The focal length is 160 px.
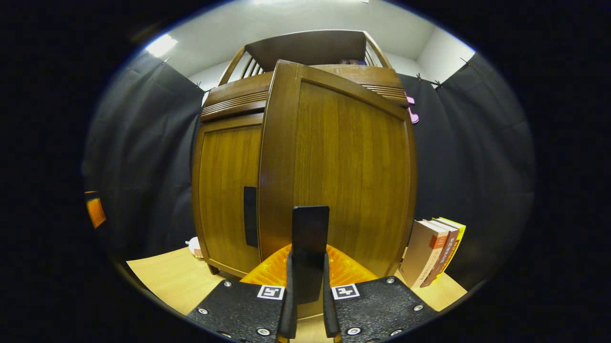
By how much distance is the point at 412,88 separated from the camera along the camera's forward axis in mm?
522

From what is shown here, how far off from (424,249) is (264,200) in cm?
25.1

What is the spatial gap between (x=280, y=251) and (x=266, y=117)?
116mm

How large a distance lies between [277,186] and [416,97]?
33.15 inches

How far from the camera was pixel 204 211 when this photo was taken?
167 mm

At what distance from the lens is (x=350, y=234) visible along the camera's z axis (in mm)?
134

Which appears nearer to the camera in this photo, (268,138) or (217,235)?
(268,138)

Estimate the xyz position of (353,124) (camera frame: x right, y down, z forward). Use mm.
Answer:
(45, -55, 132)

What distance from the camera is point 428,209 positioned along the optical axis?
56.3 cm

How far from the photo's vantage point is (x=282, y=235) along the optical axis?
4.30 inches

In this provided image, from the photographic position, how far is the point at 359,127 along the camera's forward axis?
13.4 centimetres

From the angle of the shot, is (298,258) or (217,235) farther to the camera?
(217,235)

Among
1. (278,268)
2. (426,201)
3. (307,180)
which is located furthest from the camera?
(426,201)

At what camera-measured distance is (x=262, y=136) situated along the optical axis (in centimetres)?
10.3

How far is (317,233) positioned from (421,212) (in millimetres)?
739

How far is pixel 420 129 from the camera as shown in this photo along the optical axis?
1.766 feet

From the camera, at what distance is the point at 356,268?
81 millimetres

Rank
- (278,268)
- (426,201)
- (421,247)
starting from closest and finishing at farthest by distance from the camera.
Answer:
(278,268)
(421,247)
(426,201)

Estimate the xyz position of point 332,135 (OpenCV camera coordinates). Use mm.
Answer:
(23, -40, 126)

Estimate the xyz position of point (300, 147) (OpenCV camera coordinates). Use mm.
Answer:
(-5, -24, 116)

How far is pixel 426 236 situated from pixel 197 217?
343 millimetres

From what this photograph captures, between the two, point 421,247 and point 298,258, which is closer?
point 298,258

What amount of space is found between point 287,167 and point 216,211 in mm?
124
